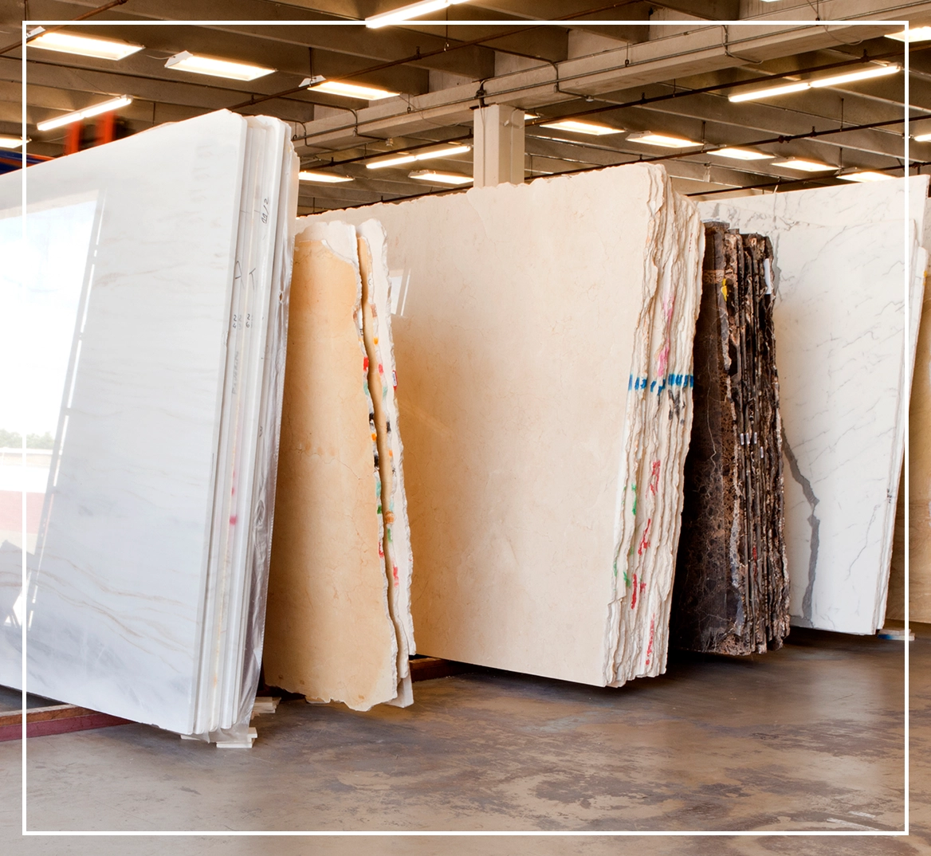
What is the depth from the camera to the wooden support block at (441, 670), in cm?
456.4
